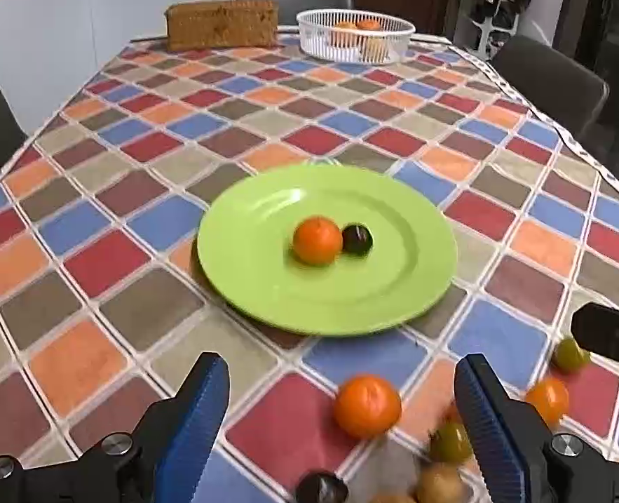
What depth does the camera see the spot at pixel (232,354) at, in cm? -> About 29.1 centimeters from the camera.
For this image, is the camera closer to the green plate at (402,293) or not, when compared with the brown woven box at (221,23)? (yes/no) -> Yes
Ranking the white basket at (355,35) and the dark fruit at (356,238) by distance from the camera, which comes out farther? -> The white basket, I'd say.
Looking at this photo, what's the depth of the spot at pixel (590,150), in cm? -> About 164.3 centimeters from the camera.
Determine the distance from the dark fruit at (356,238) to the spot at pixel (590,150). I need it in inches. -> Looks like 72.9 inches.
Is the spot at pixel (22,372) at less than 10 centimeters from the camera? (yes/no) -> No
